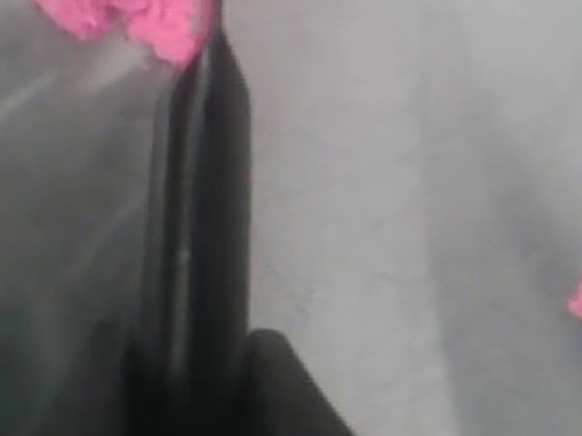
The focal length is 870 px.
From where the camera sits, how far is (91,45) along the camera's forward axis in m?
0.124

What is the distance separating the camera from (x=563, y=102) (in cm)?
15.2

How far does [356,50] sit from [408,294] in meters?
0.040

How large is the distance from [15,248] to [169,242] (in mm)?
27

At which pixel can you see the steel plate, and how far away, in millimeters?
[488, 86], 147 millimeters

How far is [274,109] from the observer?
0.443 ft

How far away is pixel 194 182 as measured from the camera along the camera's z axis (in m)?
0.112

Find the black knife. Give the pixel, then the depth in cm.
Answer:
(200,200), 11.1 cm

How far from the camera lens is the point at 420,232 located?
0.476 ft

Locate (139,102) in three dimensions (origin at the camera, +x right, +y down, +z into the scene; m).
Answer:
(-0.022, -0.017, 0.127)

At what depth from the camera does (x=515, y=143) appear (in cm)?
14.9

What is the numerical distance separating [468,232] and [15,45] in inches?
3.06

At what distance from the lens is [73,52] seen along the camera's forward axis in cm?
12.3

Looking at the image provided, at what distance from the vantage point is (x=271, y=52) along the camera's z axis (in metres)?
0.134

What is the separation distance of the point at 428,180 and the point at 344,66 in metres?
0.023

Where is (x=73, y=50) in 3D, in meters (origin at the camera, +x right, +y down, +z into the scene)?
(-0.031, -0.024, 0.123)
